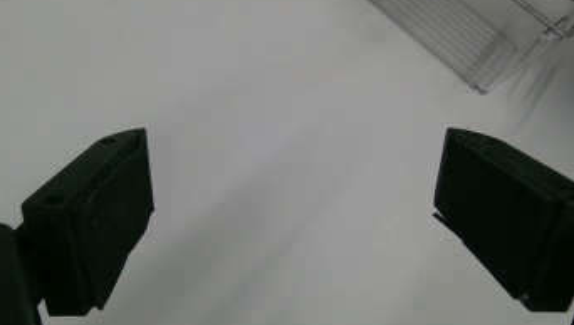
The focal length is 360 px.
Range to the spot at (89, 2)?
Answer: Approximately 22.9 cm.
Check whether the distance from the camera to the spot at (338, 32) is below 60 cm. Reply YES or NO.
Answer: YES
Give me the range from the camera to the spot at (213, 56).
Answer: That's 24.1 cm.
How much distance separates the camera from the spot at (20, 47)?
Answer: The depth is 20.2 cm.
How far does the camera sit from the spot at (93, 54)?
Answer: The spot at (93, 54) sits about 21.4 cm away.
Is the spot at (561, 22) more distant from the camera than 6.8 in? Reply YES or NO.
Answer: YES
